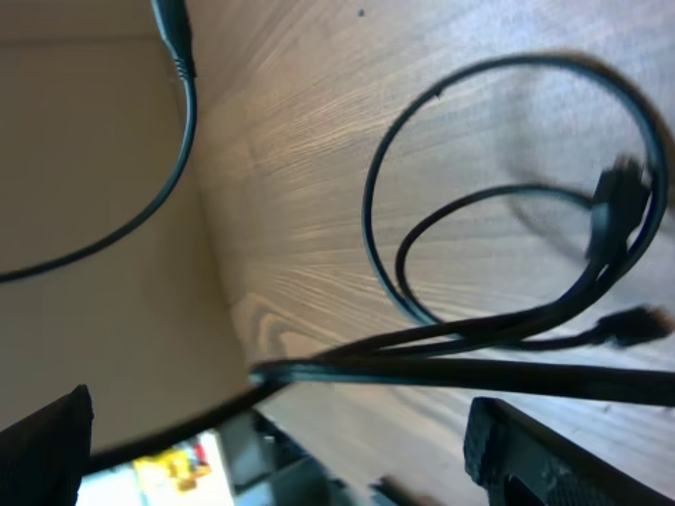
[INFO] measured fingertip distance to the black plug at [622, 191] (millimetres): 194
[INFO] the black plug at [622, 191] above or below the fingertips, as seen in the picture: above
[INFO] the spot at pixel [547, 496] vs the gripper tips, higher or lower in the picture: lower
